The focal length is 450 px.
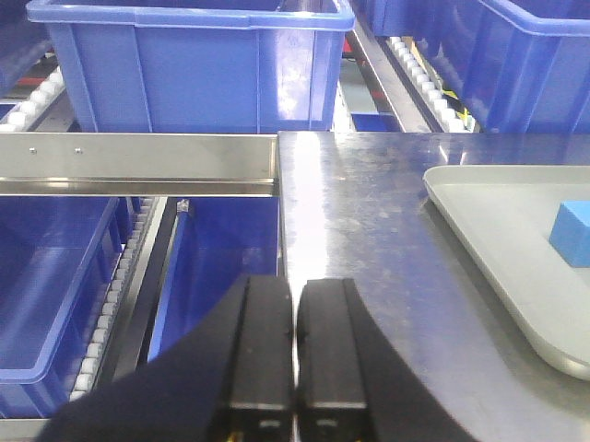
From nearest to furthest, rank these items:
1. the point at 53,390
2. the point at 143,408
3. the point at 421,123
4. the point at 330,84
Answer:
the point at 143,408, the point at 330,84, the point at 421,123, the point at 53,390

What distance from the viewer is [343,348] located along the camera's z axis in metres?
0.09

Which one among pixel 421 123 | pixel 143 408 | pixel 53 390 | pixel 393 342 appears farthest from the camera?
pixel 53 390

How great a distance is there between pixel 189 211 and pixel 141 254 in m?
0.21

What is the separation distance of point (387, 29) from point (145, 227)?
787 millimetres

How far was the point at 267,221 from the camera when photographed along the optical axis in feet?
3.72

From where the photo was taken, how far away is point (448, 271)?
330mm

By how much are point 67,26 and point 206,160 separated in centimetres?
21.2

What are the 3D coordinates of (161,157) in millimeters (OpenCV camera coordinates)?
(-161, -56, 586)

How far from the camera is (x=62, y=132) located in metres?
0.57

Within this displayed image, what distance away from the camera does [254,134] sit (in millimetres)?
571

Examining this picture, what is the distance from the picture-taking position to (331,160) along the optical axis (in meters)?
0.49

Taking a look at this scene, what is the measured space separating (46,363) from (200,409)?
79.2 centimetres

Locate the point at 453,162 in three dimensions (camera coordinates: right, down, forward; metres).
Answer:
(0.178, -0.042, 0.495)

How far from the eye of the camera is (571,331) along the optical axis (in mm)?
277

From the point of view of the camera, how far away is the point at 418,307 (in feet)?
0.97

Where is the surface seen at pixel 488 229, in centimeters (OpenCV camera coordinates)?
(16.1, 2.2, 37.1)

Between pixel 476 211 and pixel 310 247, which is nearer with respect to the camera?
pixel 310 247

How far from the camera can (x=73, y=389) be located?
0.85 metres

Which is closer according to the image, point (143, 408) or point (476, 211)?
point (143, 408)

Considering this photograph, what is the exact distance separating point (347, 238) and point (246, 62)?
269 mm

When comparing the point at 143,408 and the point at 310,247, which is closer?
the point at 143,408

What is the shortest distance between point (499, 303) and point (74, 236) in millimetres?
1062
